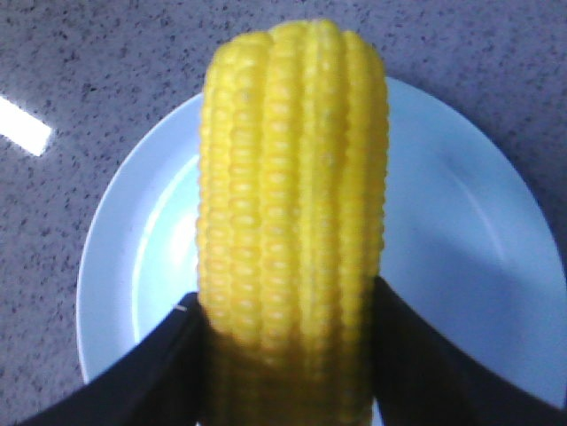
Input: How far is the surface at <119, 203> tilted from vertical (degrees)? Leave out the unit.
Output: 50
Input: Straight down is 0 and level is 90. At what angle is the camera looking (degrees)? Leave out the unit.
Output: 13
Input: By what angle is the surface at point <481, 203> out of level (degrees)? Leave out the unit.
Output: 37
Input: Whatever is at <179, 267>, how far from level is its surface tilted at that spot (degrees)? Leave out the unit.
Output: 2
